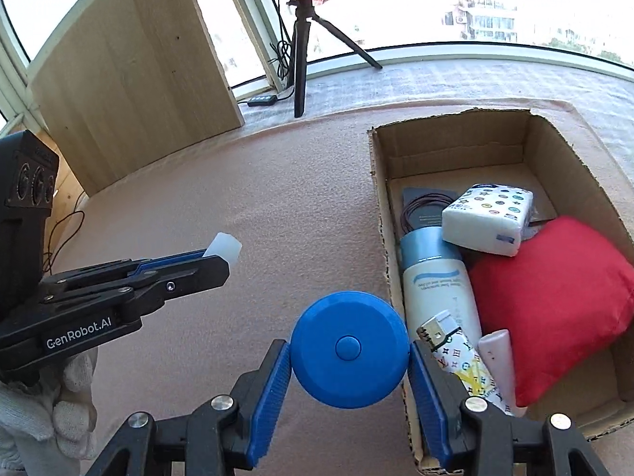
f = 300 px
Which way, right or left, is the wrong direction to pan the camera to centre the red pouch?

left

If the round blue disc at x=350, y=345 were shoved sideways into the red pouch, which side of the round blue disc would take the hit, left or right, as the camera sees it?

right

